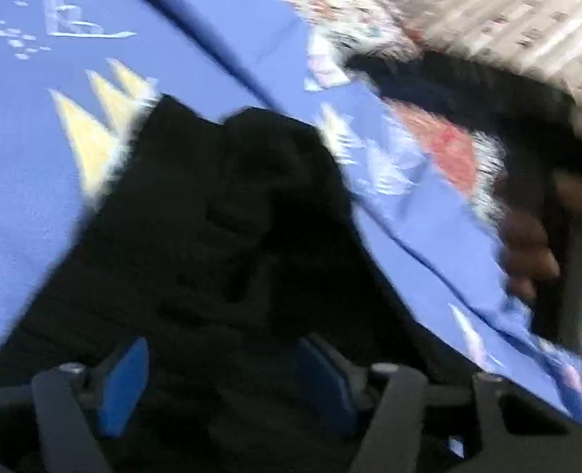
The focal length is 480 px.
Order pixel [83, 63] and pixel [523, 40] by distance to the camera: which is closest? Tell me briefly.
It looks like pixel [83, 63] is nearer.

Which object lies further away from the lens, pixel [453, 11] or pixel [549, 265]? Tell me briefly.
Pixel [453, 11] is further.

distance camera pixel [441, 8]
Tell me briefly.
That's 122.0 centimeters.

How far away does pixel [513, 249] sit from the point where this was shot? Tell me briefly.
About 24.3 centimeters.

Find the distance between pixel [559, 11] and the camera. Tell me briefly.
It's 116.1 centimeters away.

